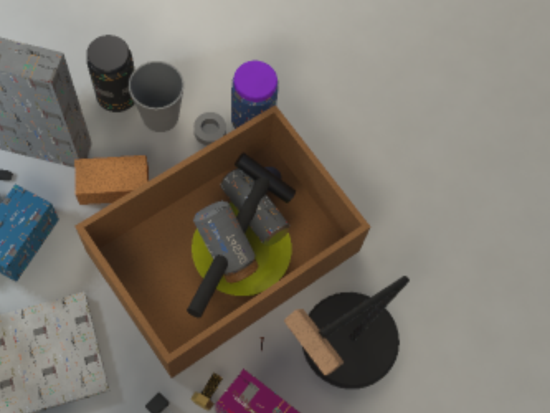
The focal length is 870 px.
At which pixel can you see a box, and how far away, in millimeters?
[15, 233], 1381 millimeters

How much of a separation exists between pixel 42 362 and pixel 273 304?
1.227ft

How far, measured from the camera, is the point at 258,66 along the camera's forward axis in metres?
1.442

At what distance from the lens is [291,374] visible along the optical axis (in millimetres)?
1399

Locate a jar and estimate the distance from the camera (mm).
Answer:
(111,71), 1425 mm

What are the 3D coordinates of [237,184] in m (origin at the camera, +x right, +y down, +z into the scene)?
(-0.062, -0.037, 1.434)

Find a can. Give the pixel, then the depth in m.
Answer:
[265,212], 1.415 m

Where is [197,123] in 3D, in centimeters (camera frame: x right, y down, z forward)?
(-13.6, -14.6, 153.4)

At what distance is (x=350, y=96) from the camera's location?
1594 millimetres

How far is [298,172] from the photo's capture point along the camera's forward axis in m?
1.502

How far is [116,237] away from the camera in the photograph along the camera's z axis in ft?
4.789

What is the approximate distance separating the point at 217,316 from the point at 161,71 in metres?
0.426

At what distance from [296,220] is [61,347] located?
0.439m

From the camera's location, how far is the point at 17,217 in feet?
4.565

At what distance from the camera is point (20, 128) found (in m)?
1.405

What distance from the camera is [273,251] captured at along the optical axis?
146.3 centimetres
